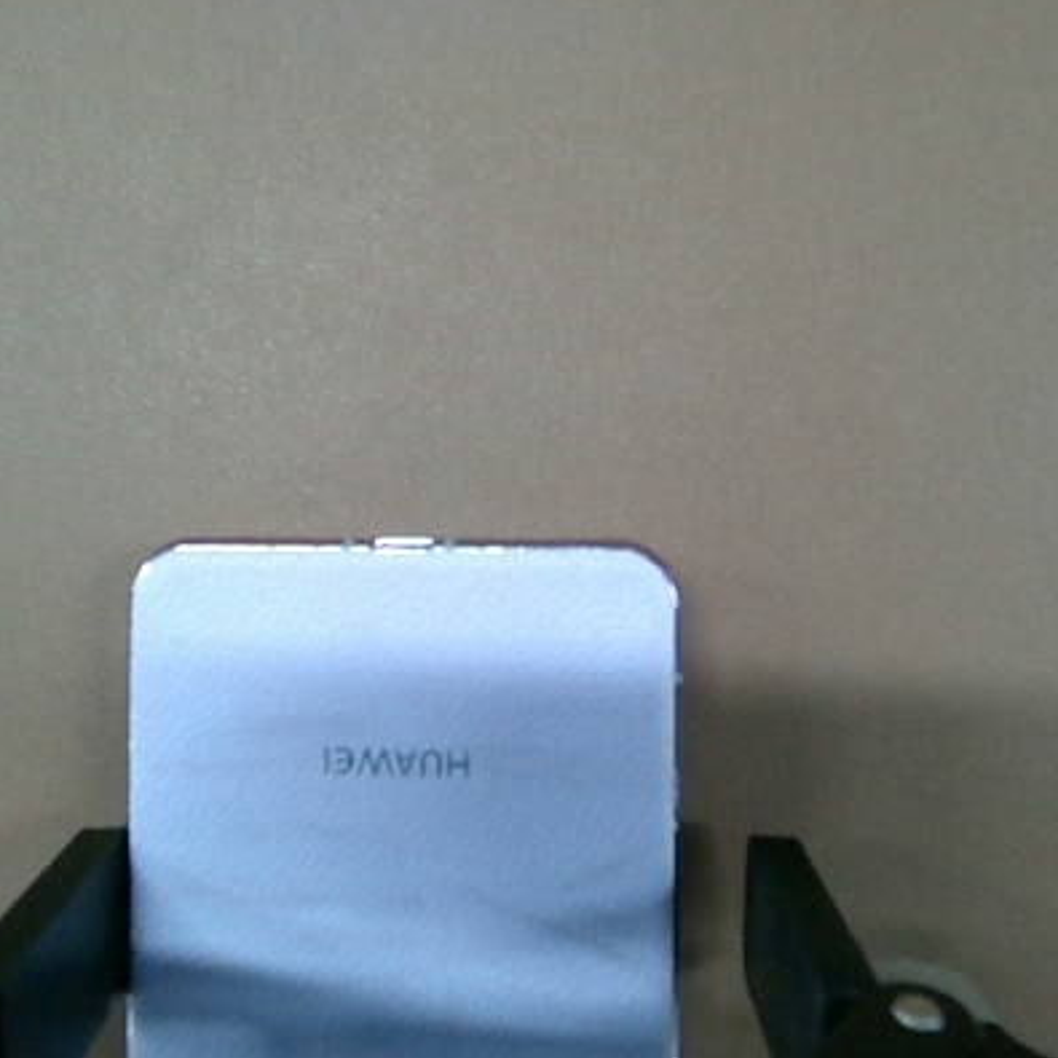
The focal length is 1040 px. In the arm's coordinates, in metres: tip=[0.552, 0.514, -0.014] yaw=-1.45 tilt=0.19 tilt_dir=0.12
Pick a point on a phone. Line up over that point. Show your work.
Phone: at (408, 775)
Spot straight below the gripper: (450, 861)
Error right in the image ≈ -0.004 m
Error up in the image ≈ 0.019 m
Image right, in the arm's axes = (cos(yaw), sin(yaw)) = (cos(-1.45), sin(-1.45)) = (0.121, -0.993)
Image up, in the arm's axes = (-sin(yaw), cos(yaw)) = (0.993, 0.121)
Move = error right × image right + error up × image up = -0.004 × (0.121, -0.993) + 0.019 × (0.993, 0.121) = (0.018, 0.006) m
Goal = tip + move = (0.552, 0.514) + (0.018, 0.006) = (0.570, 0.520) m
Length of the move = √(0.018² + 0.006²) = 0.019 m
Already lined up (within 0.02 m)? 0.019 < 0.02, so yes
